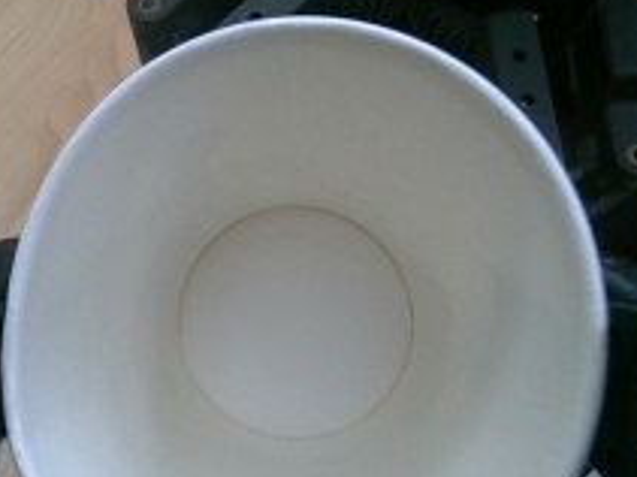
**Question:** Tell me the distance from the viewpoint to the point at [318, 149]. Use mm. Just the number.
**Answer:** 101

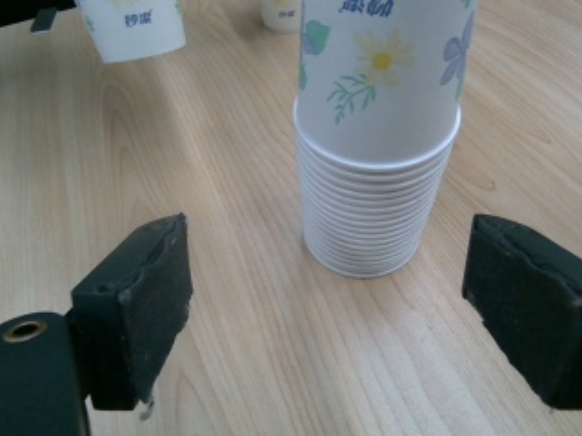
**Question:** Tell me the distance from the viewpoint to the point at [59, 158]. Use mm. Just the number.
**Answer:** 310

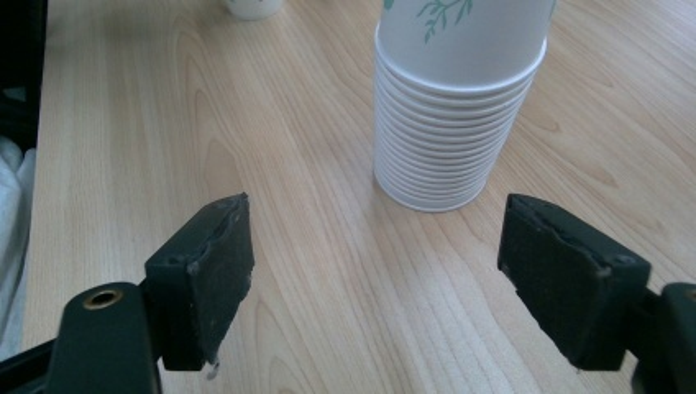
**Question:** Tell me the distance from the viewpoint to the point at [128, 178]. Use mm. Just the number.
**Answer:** 247

